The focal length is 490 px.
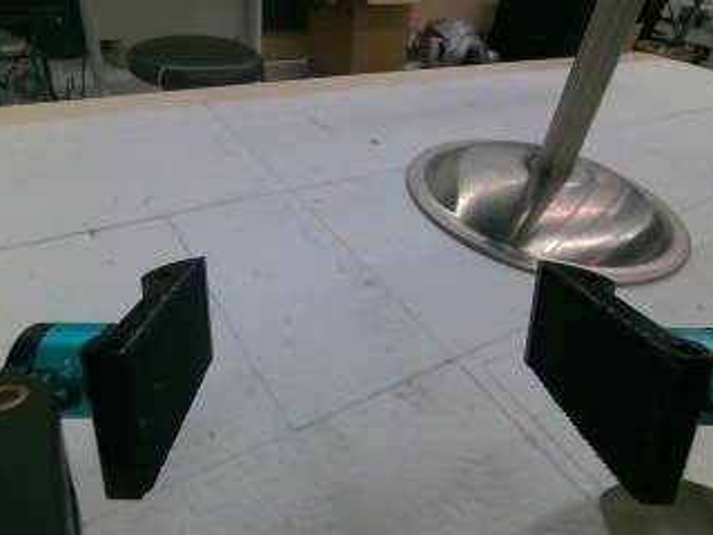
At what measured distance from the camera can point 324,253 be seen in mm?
213

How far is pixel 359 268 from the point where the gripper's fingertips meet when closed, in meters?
0.094

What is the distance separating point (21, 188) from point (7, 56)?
1313mm

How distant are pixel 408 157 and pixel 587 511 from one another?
0.218 meters

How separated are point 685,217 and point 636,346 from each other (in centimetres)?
26.1

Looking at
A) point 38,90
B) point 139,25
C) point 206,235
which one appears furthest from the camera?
point 139,25

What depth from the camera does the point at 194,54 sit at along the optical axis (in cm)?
107.3

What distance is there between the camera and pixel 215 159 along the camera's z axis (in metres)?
0.270

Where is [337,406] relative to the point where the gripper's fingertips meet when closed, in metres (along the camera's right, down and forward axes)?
(-0.008, 0.036, 0.037)

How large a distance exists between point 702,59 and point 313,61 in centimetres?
295.7

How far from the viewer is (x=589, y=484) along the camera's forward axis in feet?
0.468

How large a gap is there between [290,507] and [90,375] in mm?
78

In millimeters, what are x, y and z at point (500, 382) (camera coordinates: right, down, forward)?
(49, 39, 168)

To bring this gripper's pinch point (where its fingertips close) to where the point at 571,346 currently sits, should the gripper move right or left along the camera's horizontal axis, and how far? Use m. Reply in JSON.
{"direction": "right", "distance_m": 0.038}

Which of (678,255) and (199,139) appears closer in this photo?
(678,255)

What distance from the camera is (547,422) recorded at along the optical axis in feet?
0.518

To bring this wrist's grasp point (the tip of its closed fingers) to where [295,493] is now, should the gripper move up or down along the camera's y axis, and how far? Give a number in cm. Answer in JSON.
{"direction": "down", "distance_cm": 5.2}

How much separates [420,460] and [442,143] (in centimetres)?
22.4

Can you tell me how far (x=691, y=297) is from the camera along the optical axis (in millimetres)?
224

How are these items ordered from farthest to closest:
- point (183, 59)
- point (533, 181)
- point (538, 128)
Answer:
point (183, 59) > point (538, 128) > point (533, 181)

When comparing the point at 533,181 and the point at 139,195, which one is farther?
the point at 533,181

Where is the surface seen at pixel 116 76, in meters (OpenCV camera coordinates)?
(-0.850, -0.676, 1.651)

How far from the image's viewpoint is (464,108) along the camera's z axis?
39.0cm

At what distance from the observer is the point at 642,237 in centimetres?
25.3

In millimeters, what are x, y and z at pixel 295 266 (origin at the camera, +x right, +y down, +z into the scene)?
(-26, 0, 203)

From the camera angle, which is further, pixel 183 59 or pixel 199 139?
pixel 183 59

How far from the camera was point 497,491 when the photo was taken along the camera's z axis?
136 mm
